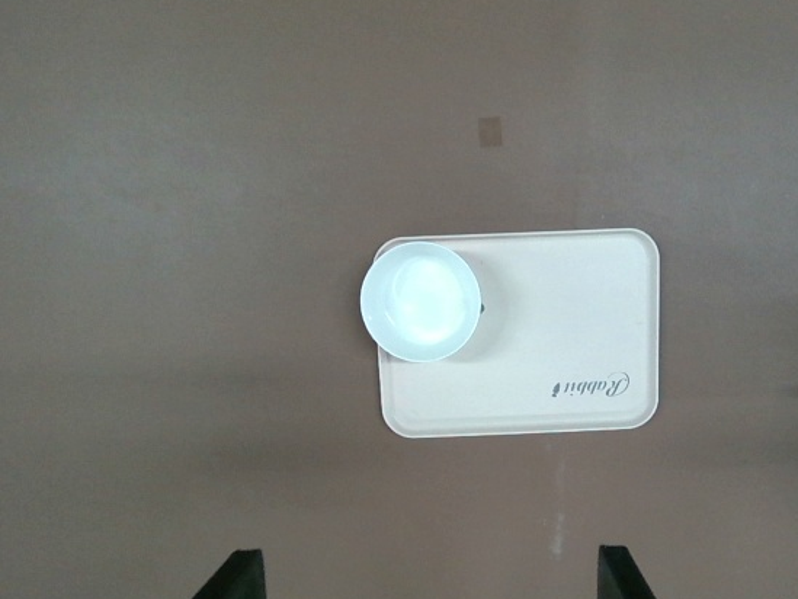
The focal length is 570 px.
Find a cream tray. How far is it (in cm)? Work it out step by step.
Location: (582, 339)
Opposite edges: (515, 233), (524, 432)
Apparent size = sqrt((524 - 515)^2 + (432 - 233)^2) = 199 px
Actual size: about 21.9 cm
Depth = focal length * actual size / apparent size = 570 * 21.9 / 199 = 62.7 cm
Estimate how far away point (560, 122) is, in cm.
58.6
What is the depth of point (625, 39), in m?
0.57
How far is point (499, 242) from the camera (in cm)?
60.2
